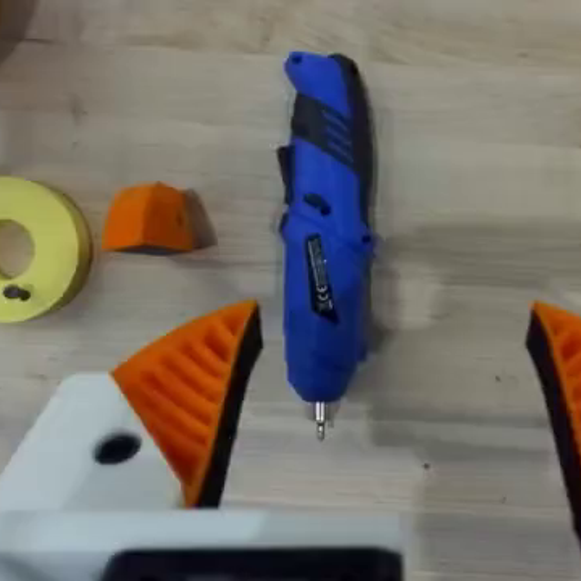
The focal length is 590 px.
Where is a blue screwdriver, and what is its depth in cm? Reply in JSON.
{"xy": [328, 170], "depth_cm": 33.8}
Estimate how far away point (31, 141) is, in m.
0.37
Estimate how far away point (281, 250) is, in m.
0.38
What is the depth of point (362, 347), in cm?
34.8
